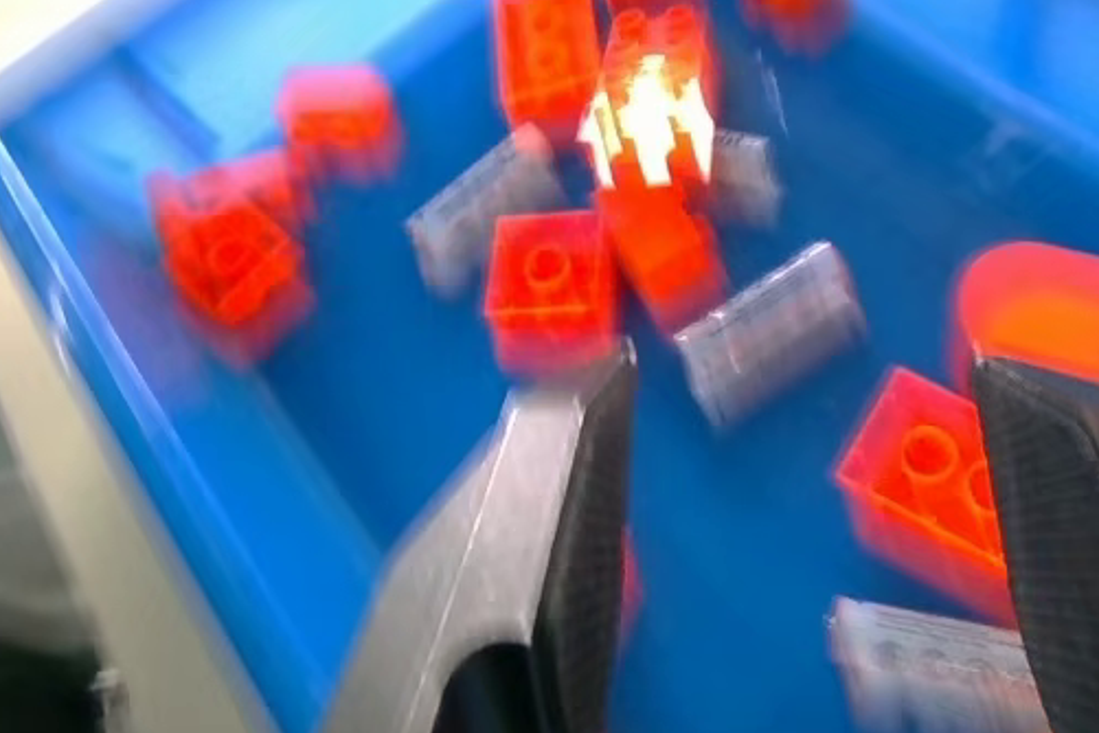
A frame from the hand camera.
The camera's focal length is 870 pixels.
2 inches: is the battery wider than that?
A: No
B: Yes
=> A
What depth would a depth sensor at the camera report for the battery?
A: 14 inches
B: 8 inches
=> B
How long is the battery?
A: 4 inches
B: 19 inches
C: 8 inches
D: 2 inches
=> D
